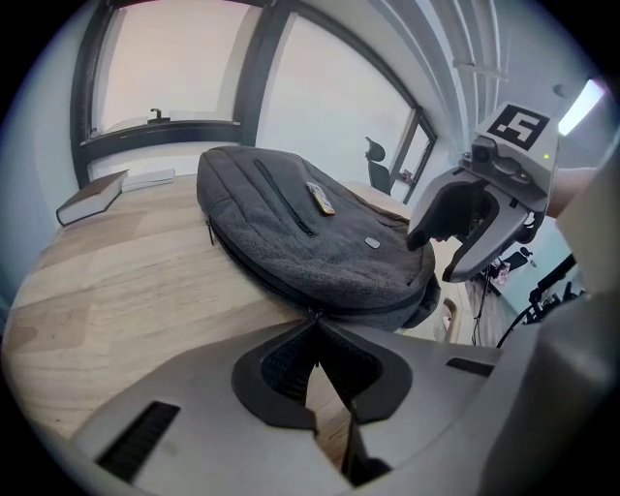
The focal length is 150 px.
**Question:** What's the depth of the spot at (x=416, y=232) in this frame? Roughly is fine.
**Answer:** Approximately 13 centimetres

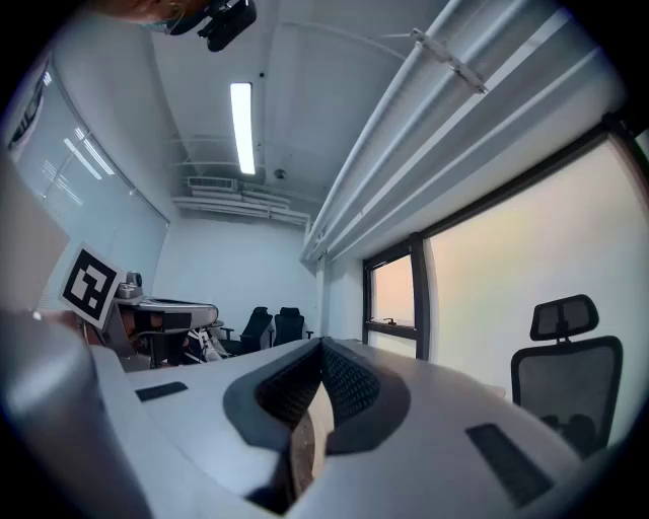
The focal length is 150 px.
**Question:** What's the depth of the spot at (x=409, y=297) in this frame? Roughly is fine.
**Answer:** Approximately 134 centimetres

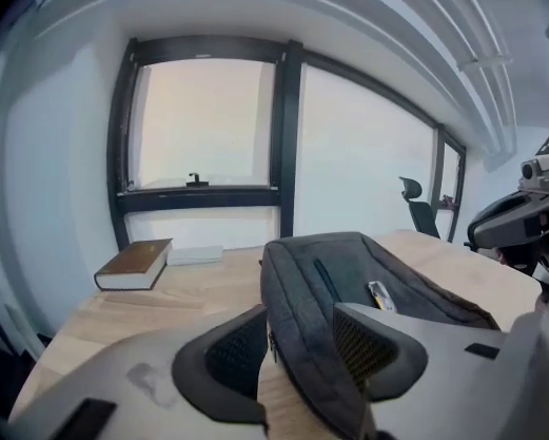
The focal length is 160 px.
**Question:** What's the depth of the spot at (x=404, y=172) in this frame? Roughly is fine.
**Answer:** Approximately 103 centimetres

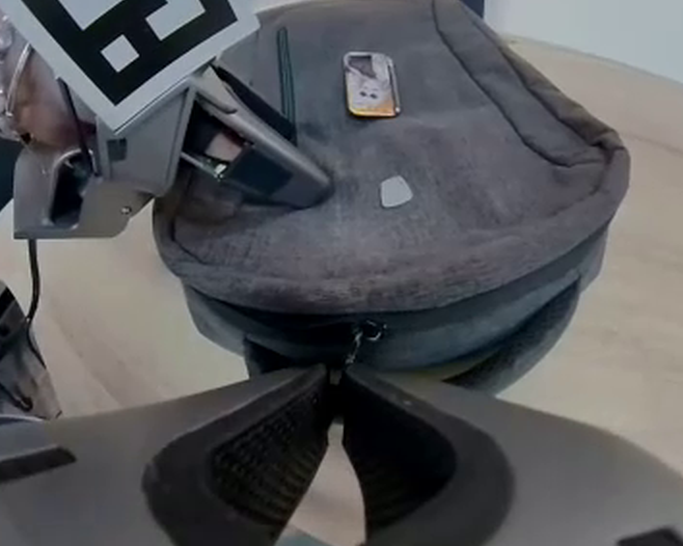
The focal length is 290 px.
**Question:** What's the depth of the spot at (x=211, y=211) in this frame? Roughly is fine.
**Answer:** Approximately 17 centimetres

